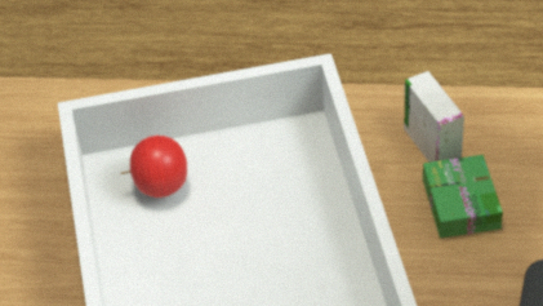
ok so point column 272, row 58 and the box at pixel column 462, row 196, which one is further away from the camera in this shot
My answer is point column 272, row 58.
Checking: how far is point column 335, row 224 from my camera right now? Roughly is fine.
It's roughly 1.5 metres from the lens.
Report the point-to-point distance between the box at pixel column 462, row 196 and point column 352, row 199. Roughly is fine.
Looks like 0.1 metres.
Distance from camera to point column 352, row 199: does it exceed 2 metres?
No.
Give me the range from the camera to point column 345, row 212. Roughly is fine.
It's 1.5 metres away.
